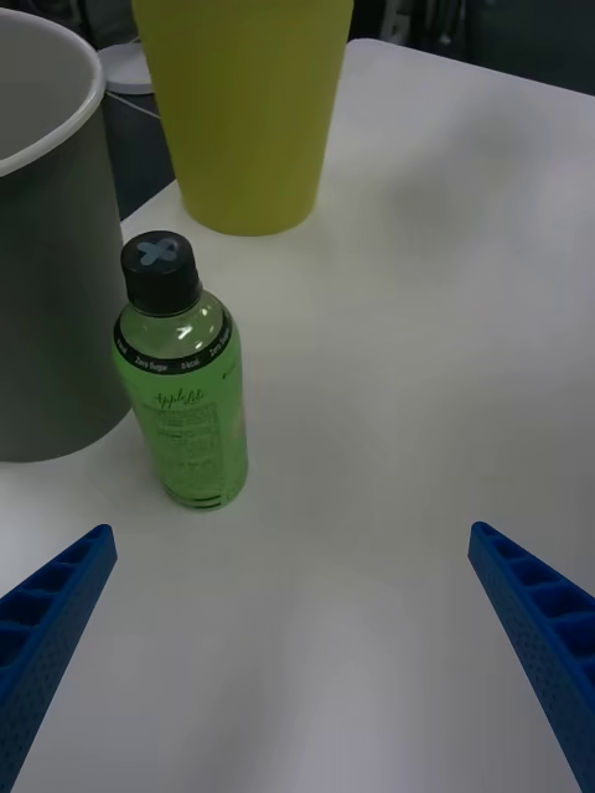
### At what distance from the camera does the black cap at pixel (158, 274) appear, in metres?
0.194

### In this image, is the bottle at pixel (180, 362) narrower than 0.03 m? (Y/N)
N.

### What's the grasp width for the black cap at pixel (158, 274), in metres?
0.029

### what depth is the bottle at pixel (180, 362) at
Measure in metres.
0.221

